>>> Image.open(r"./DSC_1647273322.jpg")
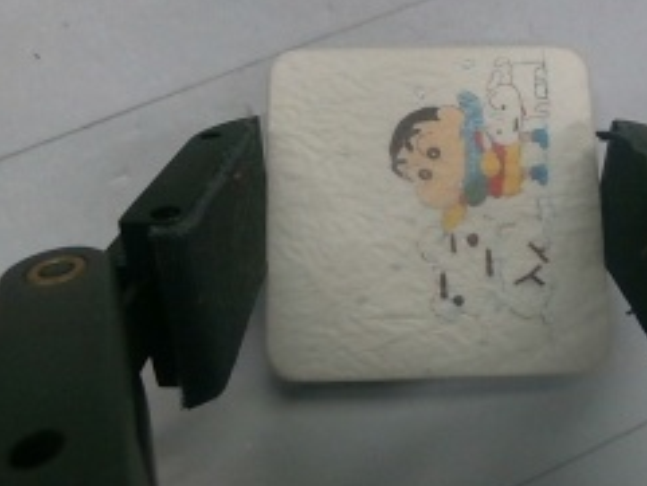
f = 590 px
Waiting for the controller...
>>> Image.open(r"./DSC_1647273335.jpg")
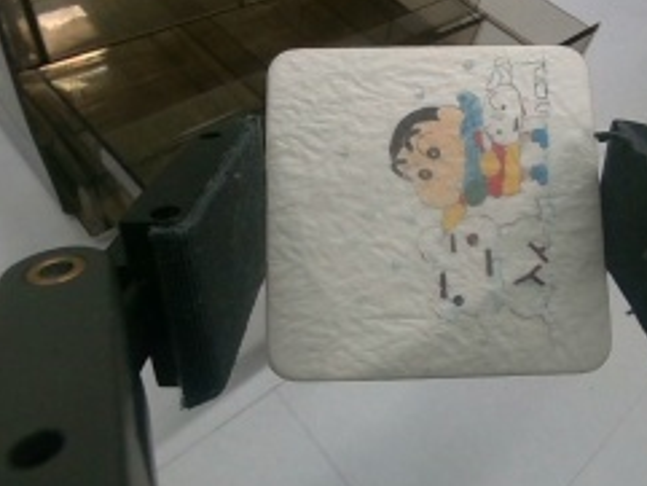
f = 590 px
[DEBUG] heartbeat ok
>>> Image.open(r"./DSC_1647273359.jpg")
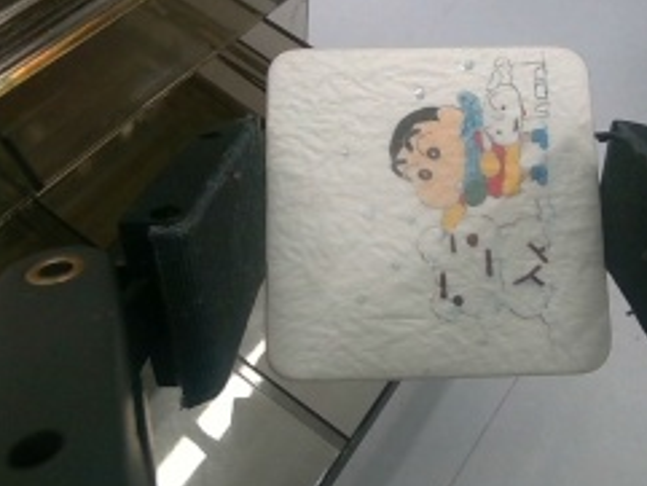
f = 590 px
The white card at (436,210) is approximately 6.2 cm in width.
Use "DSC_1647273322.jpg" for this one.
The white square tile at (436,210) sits 9.7 cm from the camera.
